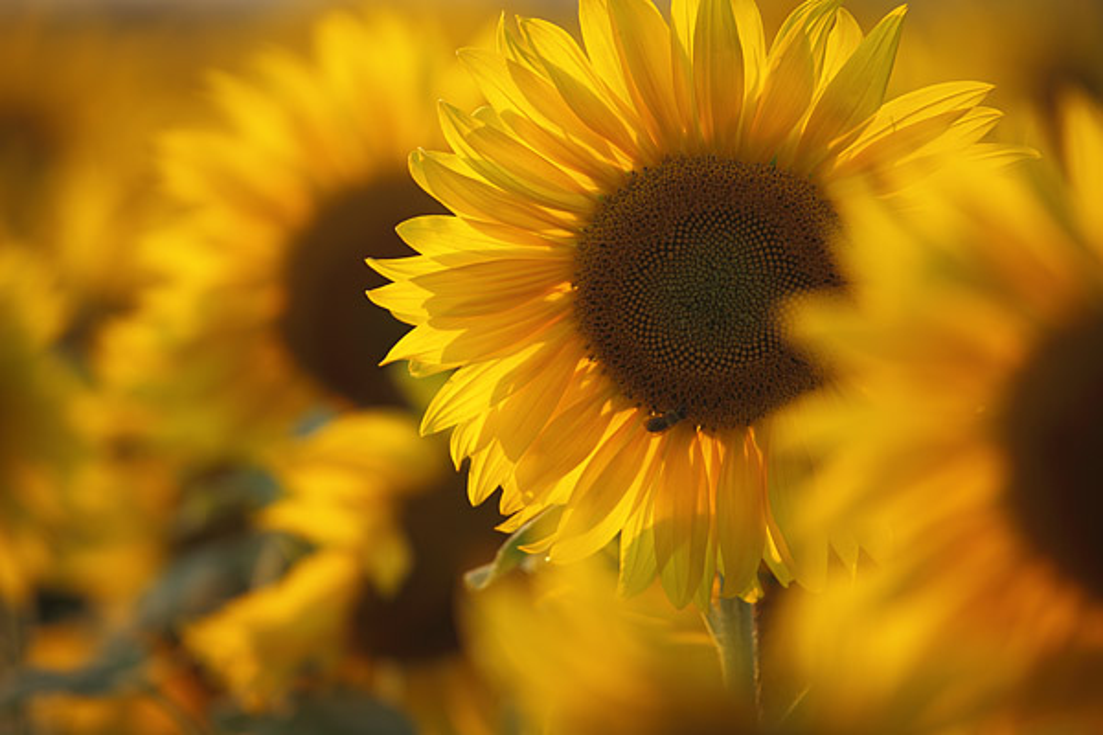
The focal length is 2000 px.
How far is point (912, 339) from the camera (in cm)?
58.9
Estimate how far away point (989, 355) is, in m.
0.621
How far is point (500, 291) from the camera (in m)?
0.659
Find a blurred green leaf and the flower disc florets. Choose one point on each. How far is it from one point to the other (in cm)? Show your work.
Blurred green leaf: at (511, 552), depth: about 65.8 cm
Flower disc florets: at (705, 287), depth: about 66.2 cm
Offset across the image: about 10.8 cm
Depth offset = 66.2 - 65.8 = 0.4 cm
Distance = sqrt(offset across the image^2 + depth offset^2) = sqrt(10.8^2 + 0.4^2) = 10.8 cm
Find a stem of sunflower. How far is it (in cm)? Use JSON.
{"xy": [738, 647], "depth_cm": 64.1}
